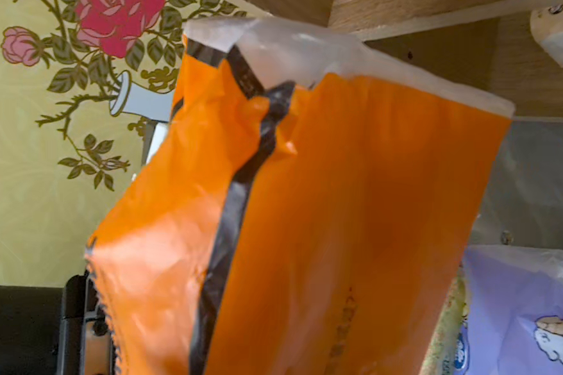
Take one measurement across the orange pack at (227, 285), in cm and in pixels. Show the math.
Real size ≈ 9.3 cm
Endpoints: (93, 236), (422, 358)
Apparent size = √((422 − 93)² + (358 − 236)²) = 351 px
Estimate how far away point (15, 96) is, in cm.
58.8
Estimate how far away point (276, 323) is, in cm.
9.0
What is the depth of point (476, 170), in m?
0.11
